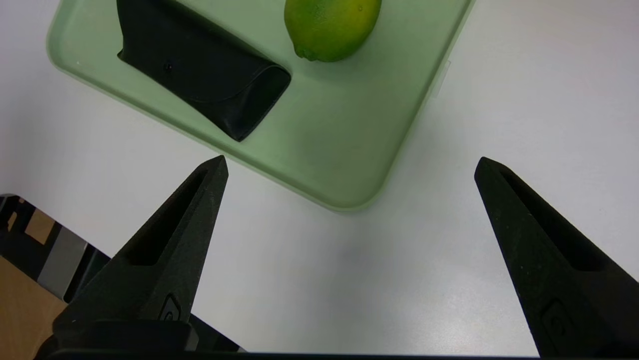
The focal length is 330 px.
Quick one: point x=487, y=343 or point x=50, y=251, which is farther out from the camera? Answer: point x=50, y=251
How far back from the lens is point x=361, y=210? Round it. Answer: about 26 cm
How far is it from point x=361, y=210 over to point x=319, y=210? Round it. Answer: about 3 cm
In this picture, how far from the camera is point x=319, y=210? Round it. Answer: about 26 cm
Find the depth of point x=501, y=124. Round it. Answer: about 24 cm
